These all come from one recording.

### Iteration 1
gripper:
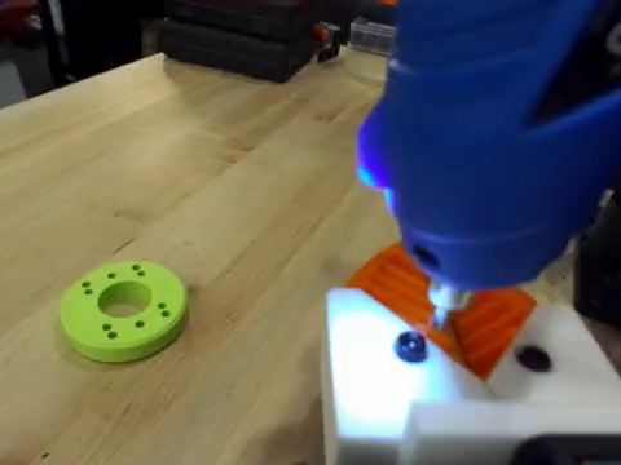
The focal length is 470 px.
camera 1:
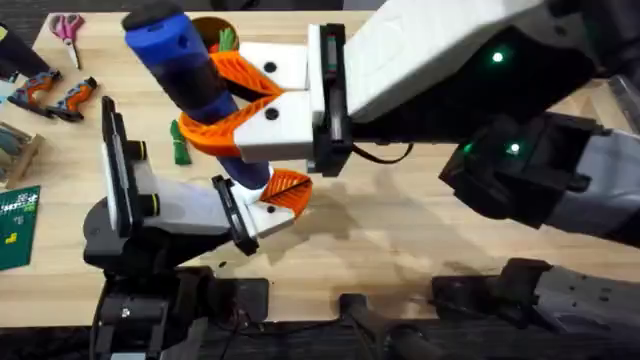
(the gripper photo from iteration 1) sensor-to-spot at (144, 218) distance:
0.460 m
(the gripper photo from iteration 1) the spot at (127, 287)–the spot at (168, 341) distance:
0.059 m

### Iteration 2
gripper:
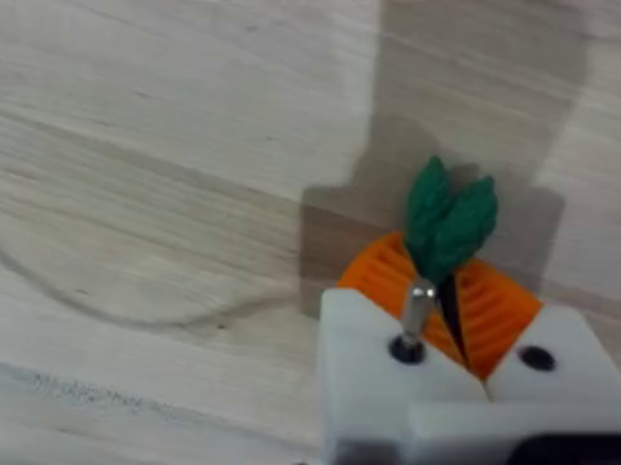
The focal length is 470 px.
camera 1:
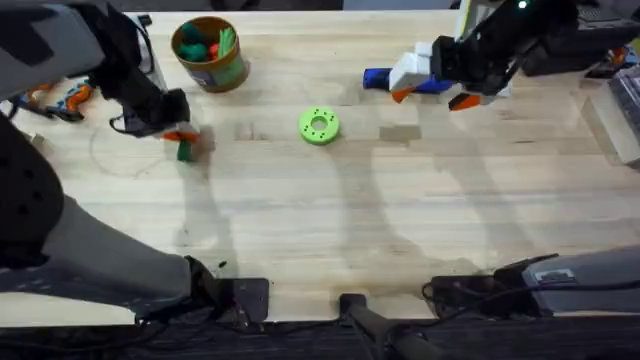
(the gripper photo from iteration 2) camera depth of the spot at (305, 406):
0.255 m
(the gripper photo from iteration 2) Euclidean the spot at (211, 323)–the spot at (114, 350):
0.056 m
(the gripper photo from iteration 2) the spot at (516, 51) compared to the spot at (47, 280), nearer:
The spot at (516, 51)
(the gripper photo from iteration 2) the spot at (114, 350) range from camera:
0.240 m
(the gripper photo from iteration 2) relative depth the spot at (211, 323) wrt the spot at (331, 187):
0.037 m
